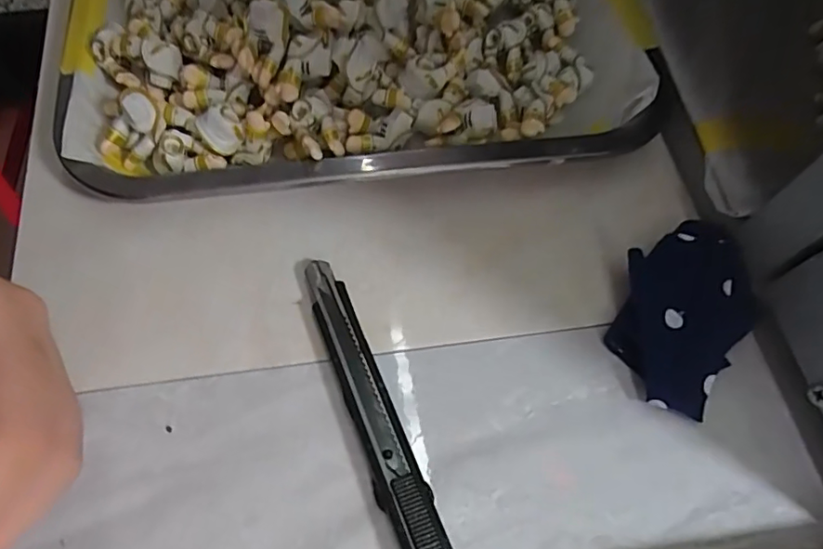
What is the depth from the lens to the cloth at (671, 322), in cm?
20.4
